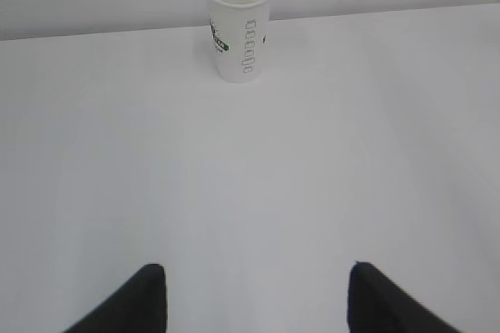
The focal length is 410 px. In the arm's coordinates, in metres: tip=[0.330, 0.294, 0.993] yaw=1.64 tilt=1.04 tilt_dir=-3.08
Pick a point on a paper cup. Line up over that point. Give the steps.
Paper cup: pixel (239, 21)
Going straight down, the gripper lands: below the picture
Offset right in the picture ≈ -0.014 m
Offset up in the picture ≈ 0.385 m
Picture right, in the arm's axes = (cos(yaw), sin(yaw)) = (cos(1.64), sin(1.64)) = (-0.069, 0.998)
Picture up, in the arm's axes = (-sin(yaw), cos(yaw)) = (-0.998, -0.069)
Move = offset right × picture right + offset up × picture up = -0.014 × (-0.069, 0.998) + 0.385 × (-0.998, -0.069) = (-0.383, -0.041) m
Goal = tip + move = (0.330, 0.294) + (-0.383, -0.041) = (-0.053, 0.253) m
Distance to move = √((-0.383)² + (-0.041)²) = 0.385 m
Lined up before the move (within 0.02 m)? 0.385 ≥ 0.02, so no
